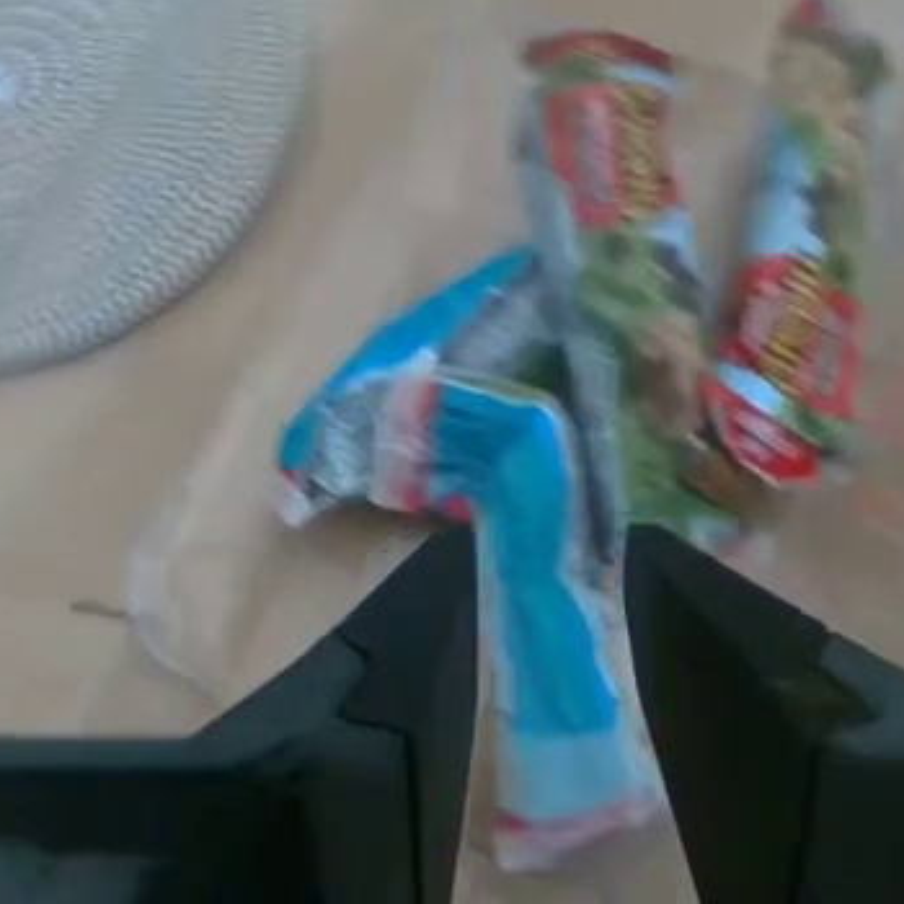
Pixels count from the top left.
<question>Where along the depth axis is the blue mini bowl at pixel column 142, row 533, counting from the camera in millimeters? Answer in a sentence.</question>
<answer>The camera can't see the blue mini bowl from here.</answer>
